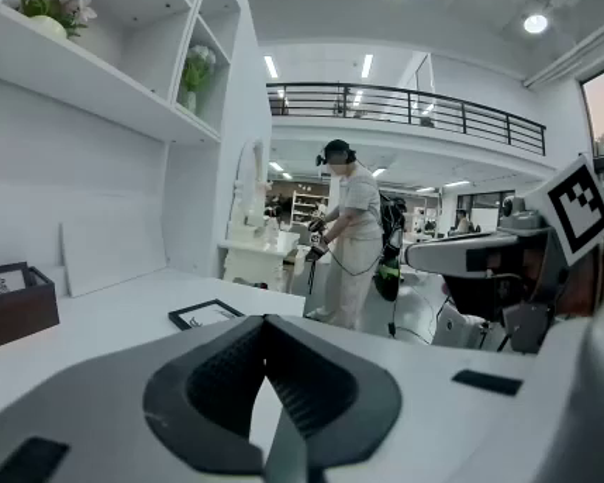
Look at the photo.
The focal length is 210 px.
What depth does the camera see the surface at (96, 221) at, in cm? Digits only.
43
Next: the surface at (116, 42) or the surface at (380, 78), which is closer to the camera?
surface at (116, 42)
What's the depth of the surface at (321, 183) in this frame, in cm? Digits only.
547
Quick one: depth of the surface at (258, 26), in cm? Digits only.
273
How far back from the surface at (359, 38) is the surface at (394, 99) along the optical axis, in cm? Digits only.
72
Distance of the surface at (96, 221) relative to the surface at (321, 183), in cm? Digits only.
536
